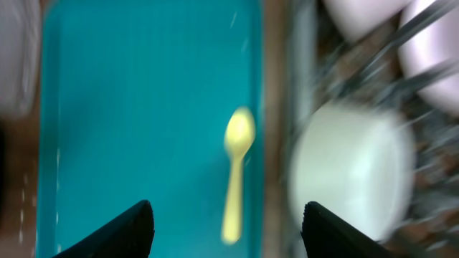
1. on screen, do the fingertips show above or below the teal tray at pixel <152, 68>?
below
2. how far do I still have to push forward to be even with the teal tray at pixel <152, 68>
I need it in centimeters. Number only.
24.4
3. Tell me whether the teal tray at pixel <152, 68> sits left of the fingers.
yep
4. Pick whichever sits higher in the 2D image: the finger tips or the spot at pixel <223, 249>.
the finger tips
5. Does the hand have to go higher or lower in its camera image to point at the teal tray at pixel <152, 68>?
up
